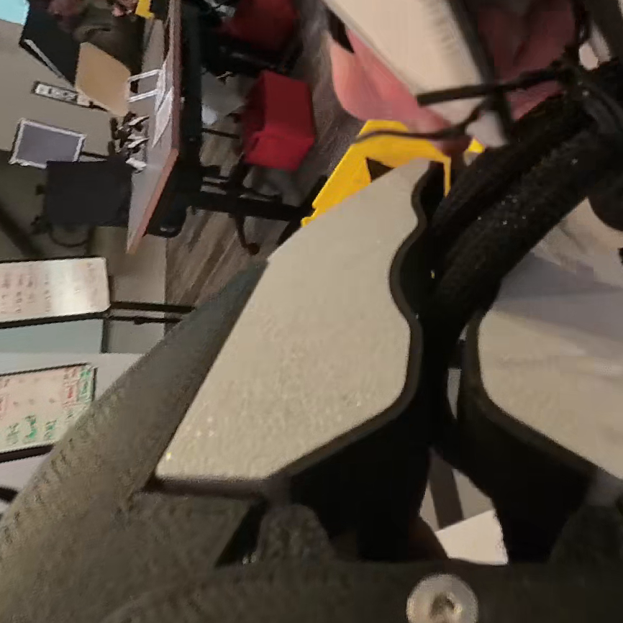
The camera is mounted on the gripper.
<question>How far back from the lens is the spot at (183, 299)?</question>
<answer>5068mm</answer>
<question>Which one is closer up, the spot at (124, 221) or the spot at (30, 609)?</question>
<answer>the spot at (30, 609)</answer>
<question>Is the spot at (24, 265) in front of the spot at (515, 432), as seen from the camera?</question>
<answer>no</answer>
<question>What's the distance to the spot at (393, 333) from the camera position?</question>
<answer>82mm</answer>
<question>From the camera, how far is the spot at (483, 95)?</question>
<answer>67mm</answer>
